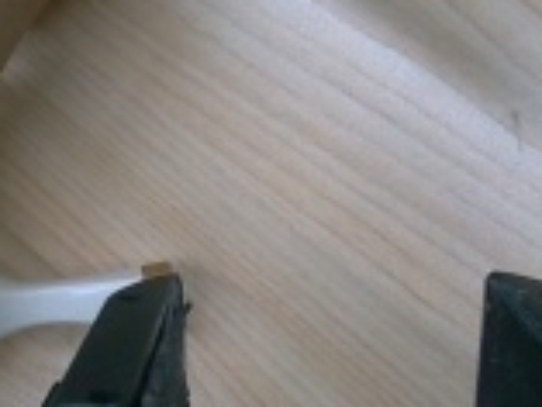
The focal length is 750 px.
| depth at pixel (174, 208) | 0.18 m |
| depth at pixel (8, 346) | 0.17 m |
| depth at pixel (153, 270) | 0.17 m |
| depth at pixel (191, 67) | 0.18 m |
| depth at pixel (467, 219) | 0.17 m |
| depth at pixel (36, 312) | 0.15 m |
